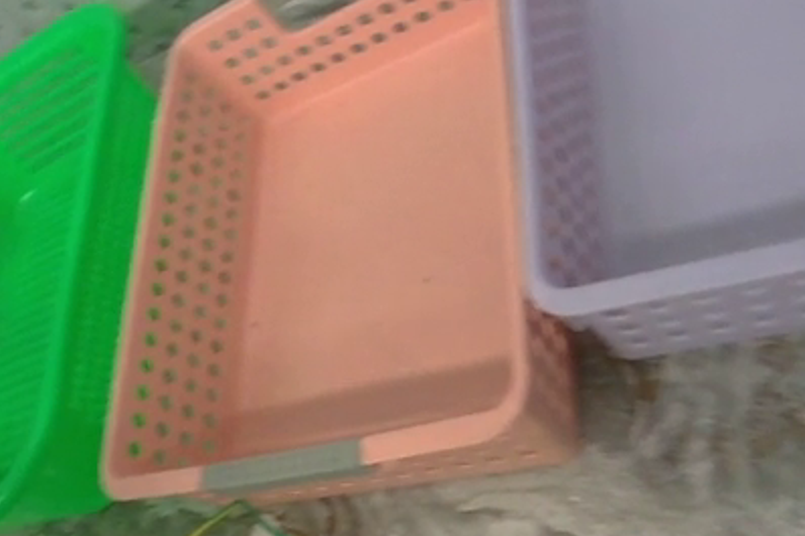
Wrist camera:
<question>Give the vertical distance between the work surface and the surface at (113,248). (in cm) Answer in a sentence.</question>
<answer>It's 6.4 cm up.</answer>
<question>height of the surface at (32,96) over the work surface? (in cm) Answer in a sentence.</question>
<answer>It's 6.6 cm up.</answer>
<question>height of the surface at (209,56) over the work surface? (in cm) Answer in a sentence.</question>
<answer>Its height is 6.3 cm.</answer>
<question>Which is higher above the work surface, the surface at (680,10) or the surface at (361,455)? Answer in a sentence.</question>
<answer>The surface at (361,455) is higher.</answer>
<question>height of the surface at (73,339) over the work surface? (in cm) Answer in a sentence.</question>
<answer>Its height is 8.8 cm.</answer>
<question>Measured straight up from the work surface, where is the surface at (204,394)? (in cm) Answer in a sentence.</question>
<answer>It's 2.7 cm up.</answer>
